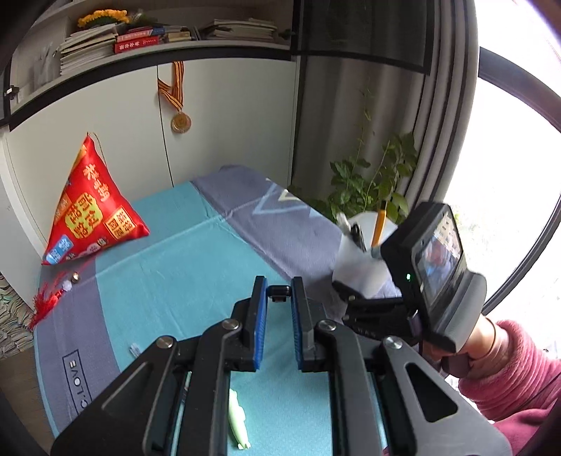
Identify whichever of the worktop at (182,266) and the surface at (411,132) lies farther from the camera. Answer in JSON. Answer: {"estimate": "surface at (411,132)"}
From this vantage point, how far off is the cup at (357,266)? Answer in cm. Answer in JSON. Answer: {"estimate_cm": 21.9}
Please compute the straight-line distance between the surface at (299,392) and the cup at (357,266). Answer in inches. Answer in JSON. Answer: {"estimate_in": 5.8}
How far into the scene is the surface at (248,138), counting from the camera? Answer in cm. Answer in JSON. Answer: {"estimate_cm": 73.5}
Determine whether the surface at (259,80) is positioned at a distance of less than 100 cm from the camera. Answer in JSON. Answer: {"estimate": true}
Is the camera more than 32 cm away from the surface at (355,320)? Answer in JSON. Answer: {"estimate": false}
